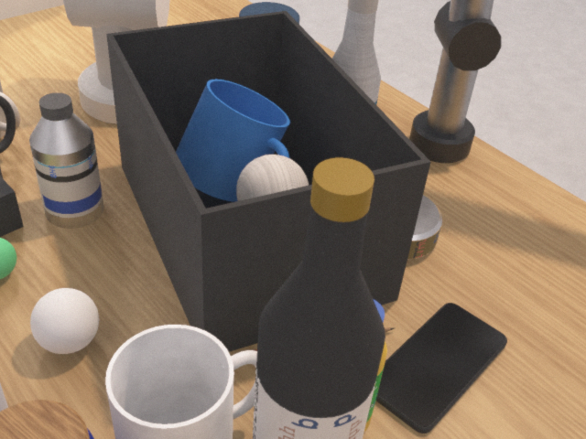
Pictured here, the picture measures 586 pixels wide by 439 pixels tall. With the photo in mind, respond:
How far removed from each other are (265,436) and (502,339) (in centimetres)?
29.4

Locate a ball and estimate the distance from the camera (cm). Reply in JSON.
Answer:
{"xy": [64, 321], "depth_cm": 58.6}

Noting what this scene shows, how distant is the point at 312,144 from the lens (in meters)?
0.79

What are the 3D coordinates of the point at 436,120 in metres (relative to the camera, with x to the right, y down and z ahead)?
(0.175, -0.121, 0.859)

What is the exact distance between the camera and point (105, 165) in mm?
829

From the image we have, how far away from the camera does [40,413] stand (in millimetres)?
447

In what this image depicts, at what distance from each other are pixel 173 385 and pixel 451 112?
1.577 ft

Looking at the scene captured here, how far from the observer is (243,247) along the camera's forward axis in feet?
1.82

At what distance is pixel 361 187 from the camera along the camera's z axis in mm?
338

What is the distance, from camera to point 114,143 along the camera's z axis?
2.833 ft

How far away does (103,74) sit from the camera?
882mm

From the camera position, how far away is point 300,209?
55.6 centimetres

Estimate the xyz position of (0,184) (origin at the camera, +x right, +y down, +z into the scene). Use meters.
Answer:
(-0.297, -0.036, 0.716)

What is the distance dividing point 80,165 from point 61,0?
552mm

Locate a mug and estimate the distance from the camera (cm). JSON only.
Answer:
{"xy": [229, 136], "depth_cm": 67.8}

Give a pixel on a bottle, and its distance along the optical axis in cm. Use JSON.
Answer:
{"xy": [66, 165], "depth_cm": 69.0}

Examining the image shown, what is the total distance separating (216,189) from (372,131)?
16.6 centimetres
